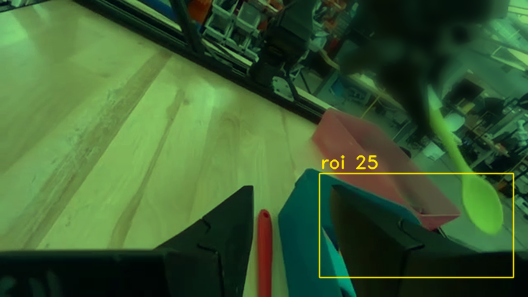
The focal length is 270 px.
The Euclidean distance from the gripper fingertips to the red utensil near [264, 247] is seventeen centimetres.
